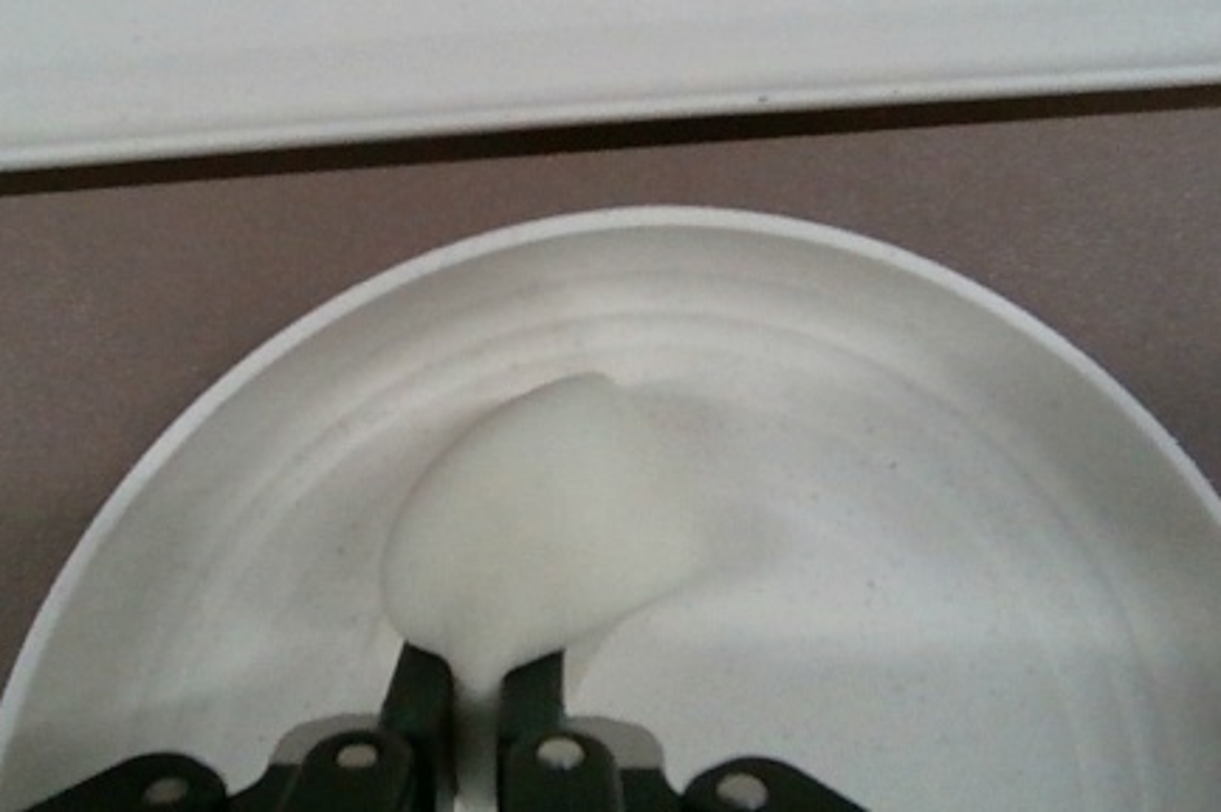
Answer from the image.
How long is the bun in actual size?
A. 50 millimetres
B. 35 millimetres
A.
Do you know how wide the bun is?
A. 16 millimetres
B. 7 millimetres
C. 3 millimetres
D. 35 millimetres
D.
What is the depth value of the bun?
A. 154 millimetres
B. 103 millimetres
C. 231 millimetres
D. 68 millimetres
A.
